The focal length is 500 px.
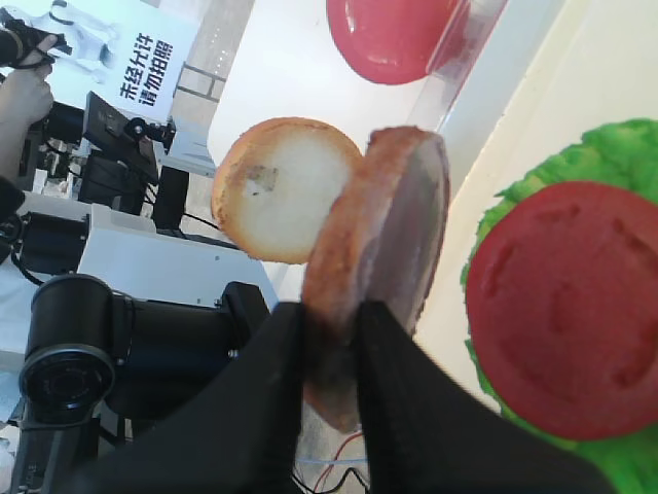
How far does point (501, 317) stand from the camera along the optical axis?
0.19 meters

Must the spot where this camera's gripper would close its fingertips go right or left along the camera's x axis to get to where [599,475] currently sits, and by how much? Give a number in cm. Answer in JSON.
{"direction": "right", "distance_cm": 2.9}

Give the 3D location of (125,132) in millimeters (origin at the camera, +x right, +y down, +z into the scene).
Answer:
(-451, -215, 1104)

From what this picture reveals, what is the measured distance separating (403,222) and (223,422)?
74mm

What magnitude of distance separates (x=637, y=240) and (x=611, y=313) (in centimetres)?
2.3

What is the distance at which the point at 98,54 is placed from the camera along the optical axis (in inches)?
90.94

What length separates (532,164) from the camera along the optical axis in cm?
22.7

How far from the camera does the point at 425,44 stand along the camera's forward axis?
257 millimetres

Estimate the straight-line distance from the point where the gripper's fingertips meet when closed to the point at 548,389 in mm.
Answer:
86

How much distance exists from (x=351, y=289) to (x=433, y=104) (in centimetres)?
17.2

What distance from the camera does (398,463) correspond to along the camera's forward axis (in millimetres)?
65

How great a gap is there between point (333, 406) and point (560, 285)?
0.09 m

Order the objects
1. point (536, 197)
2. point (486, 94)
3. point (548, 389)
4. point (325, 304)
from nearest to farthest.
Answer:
point (325, 304)
point (548, 389)
point (536, 197)
point (486, 94)

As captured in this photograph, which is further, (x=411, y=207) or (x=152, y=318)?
(x=152, y=318)

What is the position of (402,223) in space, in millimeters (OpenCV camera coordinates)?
(18, -2, 128)

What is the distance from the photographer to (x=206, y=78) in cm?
260.4

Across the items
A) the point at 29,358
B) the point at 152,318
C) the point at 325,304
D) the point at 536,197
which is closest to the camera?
the point at 325,304

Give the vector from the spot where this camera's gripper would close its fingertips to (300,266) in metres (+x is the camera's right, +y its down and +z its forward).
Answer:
(-0.024, 0.003, 0.275)

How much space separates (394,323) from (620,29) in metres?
0.18

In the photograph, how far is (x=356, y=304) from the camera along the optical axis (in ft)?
0.37

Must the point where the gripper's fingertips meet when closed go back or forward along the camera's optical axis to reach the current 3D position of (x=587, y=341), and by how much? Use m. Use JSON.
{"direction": "forward", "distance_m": 0.035}

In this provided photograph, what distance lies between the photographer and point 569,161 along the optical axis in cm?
18.7

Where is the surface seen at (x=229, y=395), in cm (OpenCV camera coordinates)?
(-1.6, 2.5, 7.8)

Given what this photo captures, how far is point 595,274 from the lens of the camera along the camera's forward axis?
160mm

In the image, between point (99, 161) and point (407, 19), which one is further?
point (99, 161)

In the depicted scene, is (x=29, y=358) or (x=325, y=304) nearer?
(x=325, y=304)

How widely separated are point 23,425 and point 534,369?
0.40 m
